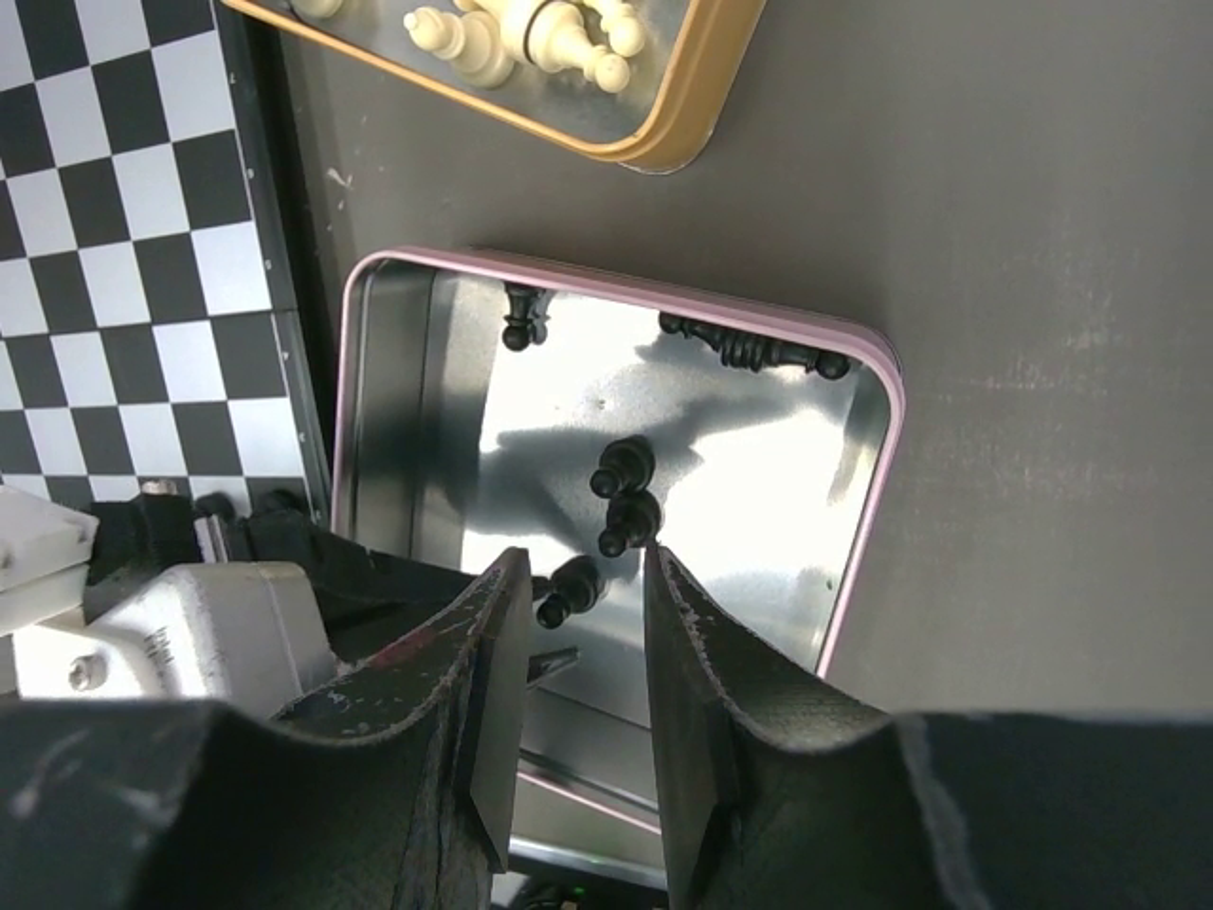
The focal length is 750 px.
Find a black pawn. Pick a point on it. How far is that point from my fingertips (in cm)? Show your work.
Where the fingertips would meet: pixel (587, 562), depth ≈ 14.9 cm
Black pawn: pixel (626, 465), depth ≈ 27.5 cm
Forward = object depth − fingertip depth = 27.5 − 14.9 = 12.6 cm
Right of the fingertips ≈ 1.1 cm
Down from the fingertips ≈ -1.9 cm
Distance = √(forward² + right² + down²) = √(12.6² + 1.1² + (-1.9)²) = 12.8 cm
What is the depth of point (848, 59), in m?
0.229
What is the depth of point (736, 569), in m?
0.282
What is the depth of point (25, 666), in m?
0.121
